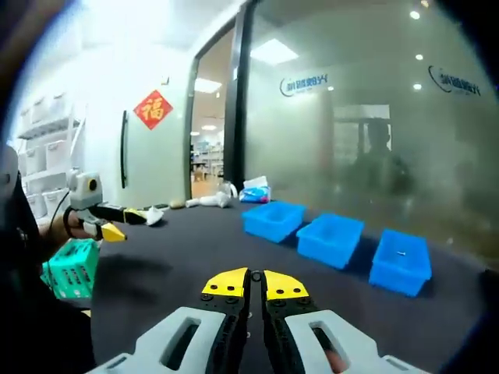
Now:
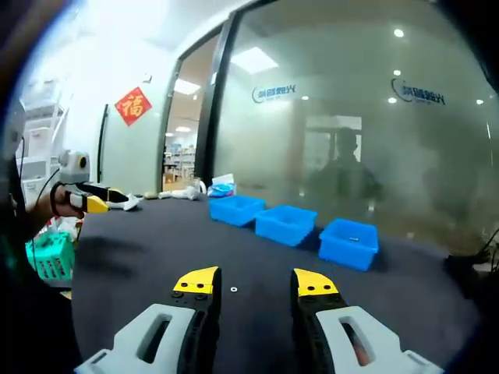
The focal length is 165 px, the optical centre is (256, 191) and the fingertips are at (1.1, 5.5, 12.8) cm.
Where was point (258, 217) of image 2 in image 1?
[301, 236]
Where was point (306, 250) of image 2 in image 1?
[355, 274]
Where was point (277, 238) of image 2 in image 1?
[322, 259]
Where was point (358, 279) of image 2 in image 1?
[407, 308]
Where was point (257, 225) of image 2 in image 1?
[300, 244]
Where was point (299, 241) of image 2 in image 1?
[346, 262]
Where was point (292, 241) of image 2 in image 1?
[340, 263]
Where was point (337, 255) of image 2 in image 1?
[388, 281]
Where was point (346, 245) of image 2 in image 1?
[398, 270]
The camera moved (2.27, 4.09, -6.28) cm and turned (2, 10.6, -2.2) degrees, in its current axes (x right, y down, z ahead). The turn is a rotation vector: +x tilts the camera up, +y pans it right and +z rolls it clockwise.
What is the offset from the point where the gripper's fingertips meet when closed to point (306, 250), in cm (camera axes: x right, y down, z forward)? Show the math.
In image 1: (355, 274)
Lens distortion: too large to triangulate
Depth by eye ≈ 33.0 cm
Right of the camera ≈ 10.8 cm
Down from the camera ≈ 12.7 cm
From the fingertips = (right, down, depth) − fingertips = (10.8, 12.7, 33.0) − (1.1, 5.5, 12.8) = (9.7, 7.2, 20.2) cm
Between the fingers? no
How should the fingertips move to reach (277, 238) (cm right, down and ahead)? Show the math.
In image 1: (322, 259)
Lens distortion: too large to triangulate
Depth by eye ≈ 36.6 cm
Right of the camera ≈ 4.6 cm
Down from the camera ≈ 10.8 cm
From the fingertips = (right, down, depth) − fingertips = (4.6, 10.8, 36.6) − (1.1, 5.5, 12.8) = (3.5, 5.3, 23.8) cm
Between the fingers? no
